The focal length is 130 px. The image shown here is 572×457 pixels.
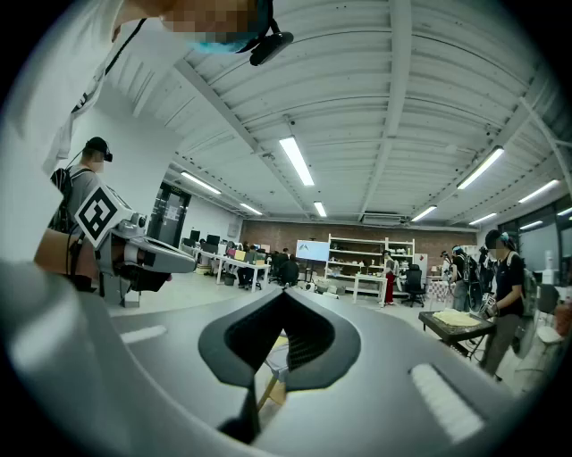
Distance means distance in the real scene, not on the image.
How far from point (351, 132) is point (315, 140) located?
1.904ft

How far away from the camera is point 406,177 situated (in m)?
2.15

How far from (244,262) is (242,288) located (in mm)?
938

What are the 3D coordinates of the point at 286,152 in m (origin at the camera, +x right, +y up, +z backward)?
(0.011, 0.990, -1.754)

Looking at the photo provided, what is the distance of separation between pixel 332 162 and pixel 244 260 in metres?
2.91

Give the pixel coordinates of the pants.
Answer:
(277, 361)

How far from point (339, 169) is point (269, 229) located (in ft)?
12.78

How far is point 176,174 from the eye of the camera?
329.0 centimetres

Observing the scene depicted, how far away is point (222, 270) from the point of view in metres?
3.98

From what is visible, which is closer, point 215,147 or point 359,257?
point 215,147

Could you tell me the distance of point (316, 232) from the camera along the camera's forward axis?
508.7cm

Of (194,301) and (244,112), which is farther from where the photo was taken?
(194,301)

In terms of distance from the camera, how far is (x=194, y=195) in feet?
14.78

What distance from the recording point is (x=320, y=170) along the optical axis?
8.652ft

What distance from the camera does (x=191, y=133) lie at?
76.88 inches

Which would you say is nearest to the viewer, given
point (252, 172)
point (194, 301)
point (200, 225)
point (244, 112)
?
point (244, 112)

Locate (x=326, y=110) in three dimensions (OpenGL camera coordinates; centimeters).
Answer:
(53.1, 146.3, -140.3)

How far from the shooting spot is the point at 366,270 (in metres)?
4.06
